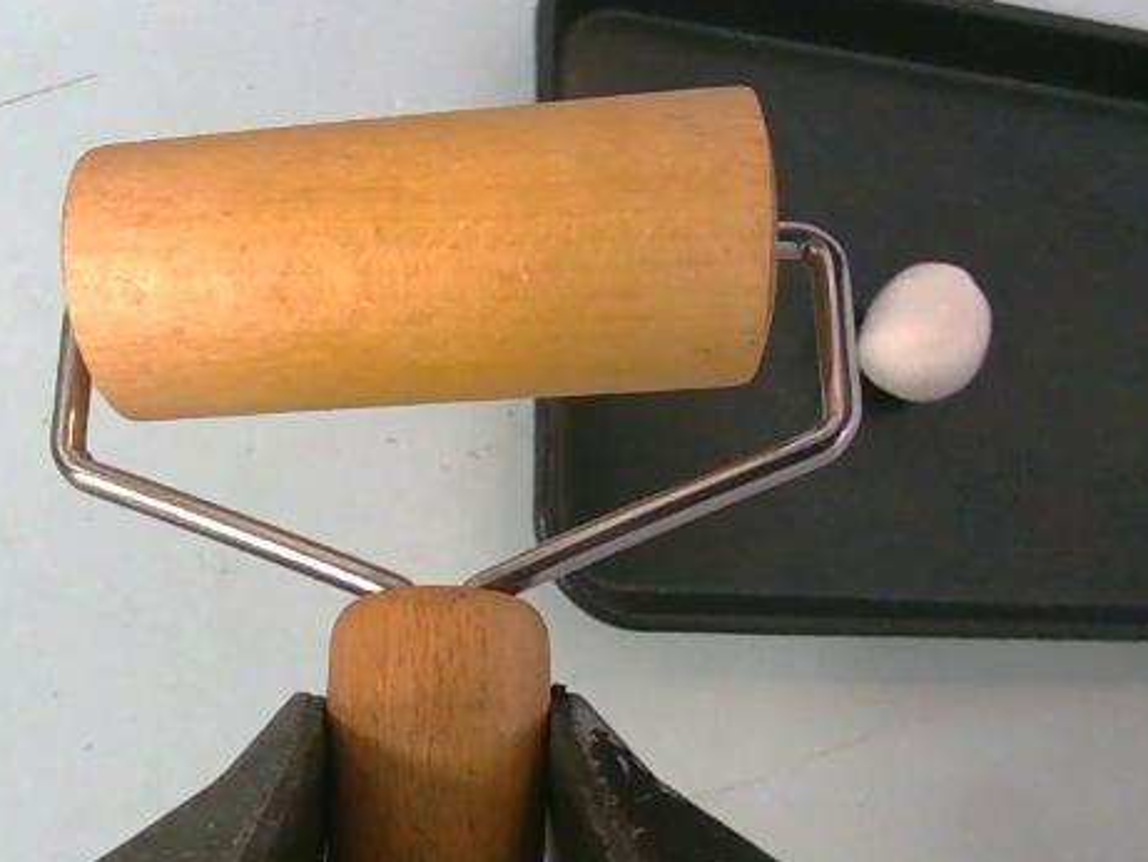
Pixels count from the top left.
**A hand reaching in from which edge of the photo is less likely to knock the tray located at (1091, 502), right or left?**
Left

**The tray located at (1091, 502) gets reached by a sideways scan starting at the image centre if the scan goes which way, left or right?**
Right

